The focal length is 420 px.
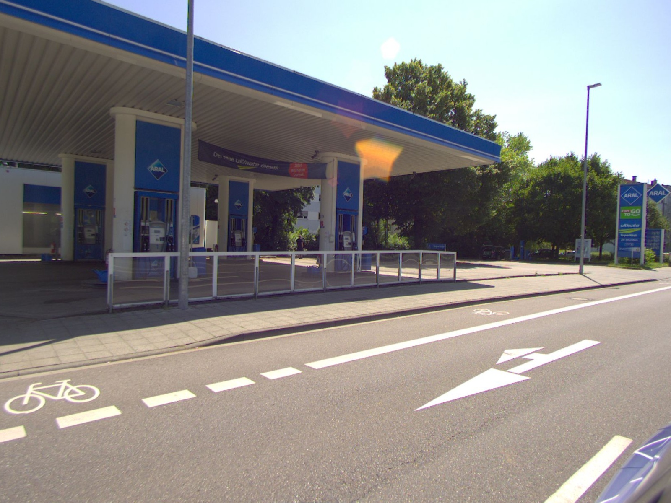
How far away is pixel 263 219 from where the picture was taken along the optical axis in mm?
35286

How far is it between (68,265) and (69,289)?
833 cm

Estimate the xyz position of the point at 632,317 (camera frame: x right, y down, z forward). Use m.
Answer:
(6.68, 1.43, 9.80)

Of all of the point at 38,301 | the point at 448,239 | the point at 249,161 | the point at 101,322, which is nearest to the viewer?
the point at 101,322

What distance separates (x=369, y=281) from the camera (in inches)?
578

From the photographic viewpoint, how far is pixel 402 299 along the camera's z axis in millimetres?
10651

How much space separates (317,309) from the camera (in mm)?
8723

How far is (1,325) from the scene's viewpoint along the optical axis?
20.9 ft

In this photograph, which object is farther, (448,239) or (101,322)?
(448,239)

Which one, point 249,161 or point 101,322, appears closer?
point 101,322

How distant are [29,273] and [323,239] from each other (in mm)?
10583

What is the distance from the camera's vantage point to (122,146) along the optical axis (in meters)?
11.1

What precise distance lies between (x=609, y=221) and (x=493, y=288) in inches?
1411

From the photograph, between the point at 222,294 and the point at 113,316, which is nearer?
the point at 113,316

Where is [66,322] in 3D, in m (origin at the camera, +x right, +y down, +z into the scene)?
(-4.50, 1.15, 6.74)

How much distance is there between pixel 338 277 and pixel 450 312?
6638mm

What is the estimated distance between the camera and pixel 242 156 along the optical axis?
1366cm

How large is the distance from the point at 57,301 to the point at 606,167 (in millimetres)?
49697

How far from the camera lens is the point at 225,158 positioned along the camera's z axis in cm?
1318

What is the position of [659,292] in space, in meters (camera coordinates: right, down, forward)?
(11.76, 1.45, 15.84)

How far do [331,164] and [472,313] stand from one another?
28.4 ft

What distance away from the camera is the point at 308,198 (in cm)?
3924

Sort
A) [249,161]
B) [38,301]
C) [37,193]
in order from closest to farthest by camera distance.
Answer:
[38,301] < [249,161] < [37,193]
